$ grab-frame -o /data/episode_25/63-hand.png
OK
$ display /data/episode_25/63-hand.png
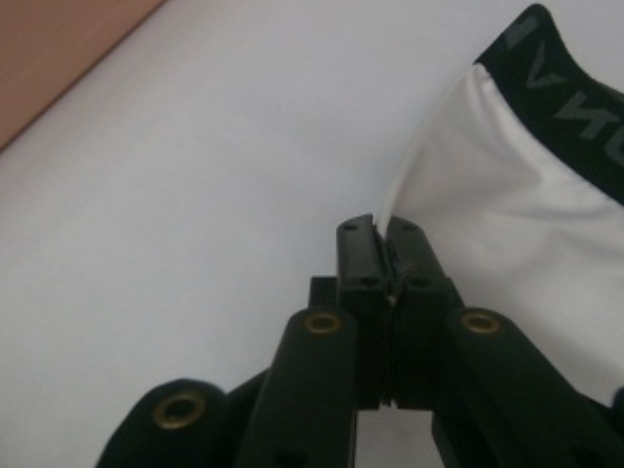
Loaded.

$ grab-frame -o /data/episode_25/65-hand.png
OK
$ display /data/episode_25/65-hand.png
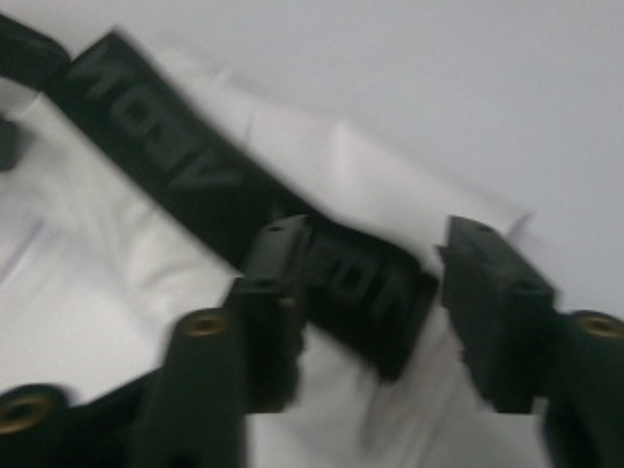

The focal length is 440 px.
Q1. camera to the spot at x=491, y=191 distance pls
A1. 173 millimetres

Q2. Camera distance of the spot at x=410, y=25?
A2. 230 millimetres

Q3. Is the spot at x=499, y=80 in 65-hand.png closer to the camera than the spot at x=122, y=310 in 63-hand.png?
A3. nope

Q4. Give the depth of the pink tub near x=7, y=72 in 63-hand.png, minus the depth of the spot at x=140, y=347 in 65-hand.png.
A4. 31 millimetres

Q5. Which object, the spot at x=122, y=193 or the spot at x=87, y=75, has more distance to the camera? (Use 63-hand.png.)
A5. the spot at x=87, y=75

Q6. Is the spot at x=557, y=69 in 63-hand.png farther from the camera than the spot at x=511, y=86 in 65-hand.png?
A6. nope

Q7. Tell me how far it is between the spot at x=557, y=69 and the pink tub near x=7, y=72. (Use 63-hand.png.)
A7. 233 millimetres

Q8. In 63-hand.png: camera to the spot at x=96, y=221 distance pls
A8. 188 millimetres

